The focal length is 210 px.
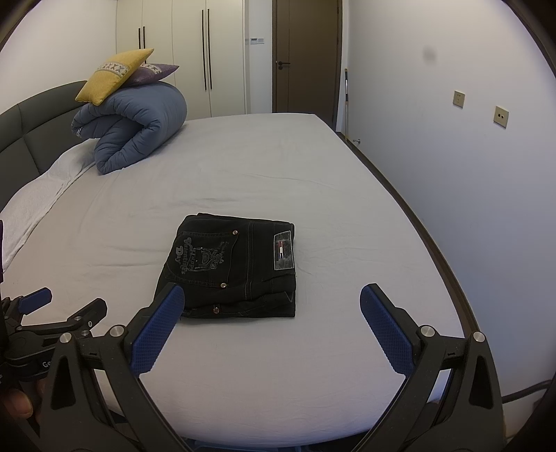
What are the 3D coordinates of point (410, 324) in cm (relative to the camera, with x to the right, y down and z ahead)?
(5.9, 4.0, 7.4)

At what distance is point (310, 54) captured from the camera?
219.9 centimetres

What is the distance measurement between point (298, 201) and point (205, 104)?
2741mm

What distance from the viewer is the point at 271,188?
567 millimetres

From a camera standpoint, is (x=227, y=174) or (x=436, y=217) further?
(x=436, y=217)

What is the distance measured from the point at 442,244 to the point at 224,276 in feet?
5.111

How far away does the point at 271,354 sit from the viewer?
0.247 m

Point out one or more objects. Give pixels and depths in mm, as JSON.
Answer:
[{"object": "wall", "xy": [451, 156], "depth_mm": 1021}]

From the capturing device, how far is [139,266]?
36.0 centimetres

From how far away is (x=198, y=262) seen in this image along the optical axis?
0.326m

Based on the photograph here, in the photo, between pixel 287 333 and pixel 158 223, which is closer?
pixel 287 333

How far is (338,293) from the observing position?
1.040 feet

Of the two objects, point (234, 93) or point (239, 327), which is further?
point (234, 93)

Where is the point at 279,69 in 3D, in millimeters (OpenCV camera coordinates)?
(61, -2224, 2337)

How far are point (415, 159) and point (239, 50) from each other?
2464mm

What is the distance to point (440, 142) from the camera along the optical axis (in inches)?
43.44

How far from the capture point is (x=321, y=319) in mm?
285

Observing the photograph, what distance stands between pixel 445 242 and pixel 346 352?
1.449m
